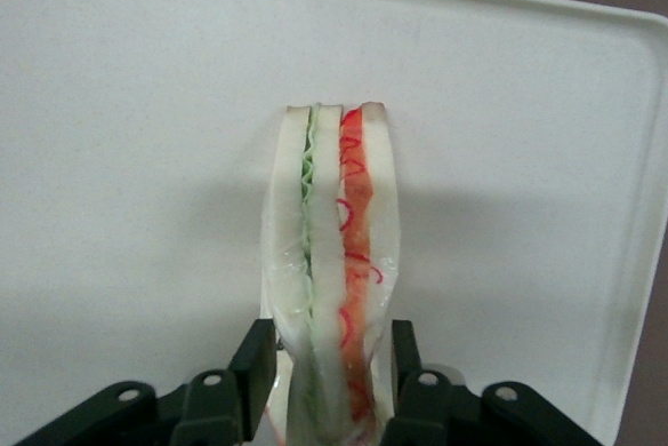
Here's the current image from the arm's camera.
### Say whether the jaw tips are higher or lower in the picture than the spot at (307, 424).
Higher.

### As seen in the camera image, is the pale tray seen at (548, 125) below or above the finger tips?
Above.

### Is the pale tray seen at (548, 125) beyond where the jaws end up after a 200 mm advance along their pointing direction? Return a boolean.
False

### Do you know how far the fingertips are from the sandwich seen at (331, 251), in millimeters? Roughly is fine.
About 35 mm.

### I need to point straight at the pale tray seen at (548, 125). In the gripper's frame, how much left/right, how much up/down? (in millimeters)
Right 104 mm and up 79 mm.

